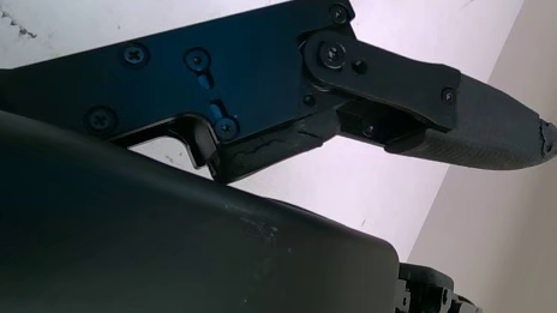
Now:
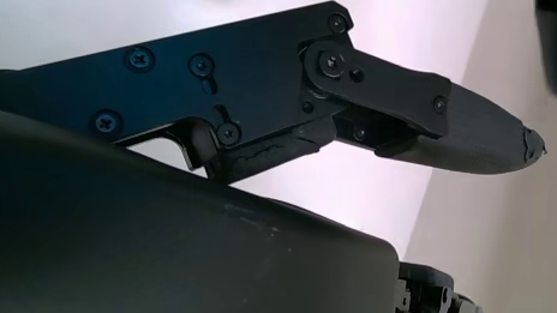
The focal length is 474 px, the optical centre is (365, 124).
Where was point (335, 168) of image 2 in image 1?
[349, 159]
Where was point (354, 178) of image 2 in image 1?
[367, 172]
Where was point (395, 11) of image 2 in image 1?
[421, 15]
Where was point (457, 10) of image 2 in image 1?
[486, 22]
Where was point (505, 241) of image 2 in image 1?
[515, 256]
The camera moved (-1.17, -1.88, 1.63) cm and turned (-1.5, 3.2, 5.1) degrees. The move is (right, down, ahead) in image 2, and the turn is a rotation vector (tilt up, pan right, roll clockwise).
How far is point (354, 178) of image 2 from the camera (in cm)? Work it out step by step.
Same point in image 1: (367, 172)
Lens distortion: small
With the camera's turn undone = (367, 172) rotated by (1.5, -3.2, -5.1) degrees = (344, 160)
Disparity in y = 160 - 178 = -18 px
Pixels from centre = 160 - 124 = 36 px
Depth = (focal length · move down - pixels from centre · move ahead) / disparity = (474 · (-1.88) - 36 · 1.63) / (-18) = (-891.12 - 58.68) / (-18) = -949.8 / (-18) = 52.8 cm
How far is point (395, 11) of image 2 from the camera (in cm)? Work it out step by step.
Same point in image 1: (421, 15)
Lens distortion: small
With the camera's turn undone = (421, 15) rotated by (1.5, -3.2, -5.1) degrees = (384, -1)
Disparity in y = -1 - 11 = -12 px
Pixels from centre = -1 - 124 = -125 px
Depth = (focal length · move down - pixels from centre · move ahead) / disparity = (474 · (-1.88) - (-125) · 1.63) / (-12) = (-891.12 - (-203.75)) / (-12) = -687.37 / (-12) = 57.3 cm
